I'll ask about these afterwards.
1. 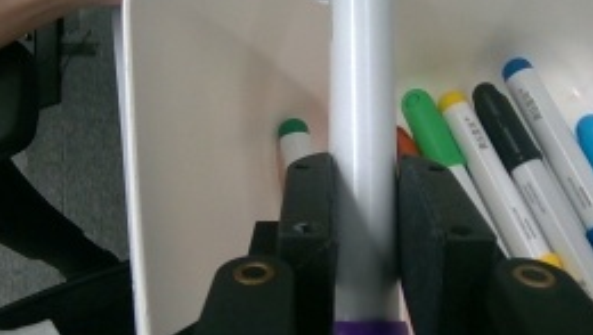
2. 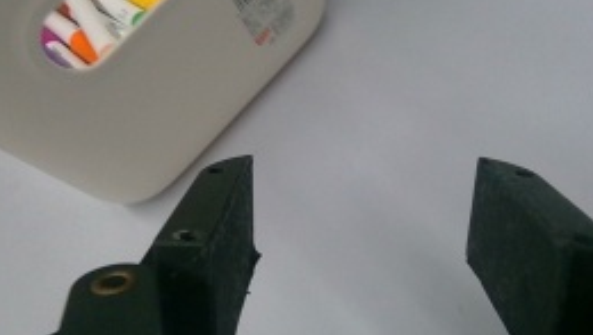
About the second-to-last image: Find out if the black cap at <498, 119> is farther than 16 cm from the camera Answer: yes
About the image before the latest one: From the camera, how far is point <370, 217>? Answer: 10 cm
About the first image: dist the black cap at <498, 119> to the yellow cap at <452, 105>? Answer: 2 cm
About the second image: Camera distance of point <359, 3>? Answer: 27 cm
